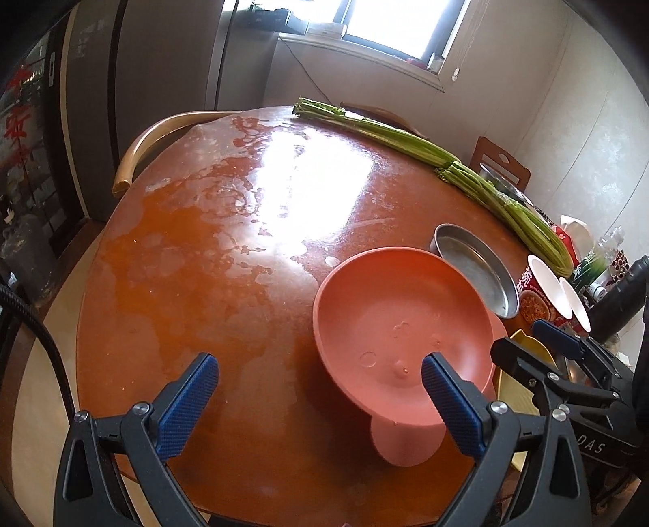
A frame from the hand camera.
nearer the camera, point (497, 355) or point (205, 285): point (497, 355)
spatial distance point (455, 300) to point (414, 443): 0.132 m
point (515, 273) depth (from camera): 0.316 m
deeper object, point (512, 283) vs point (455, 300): point (512, 283)
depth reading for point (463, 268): 0.262 m
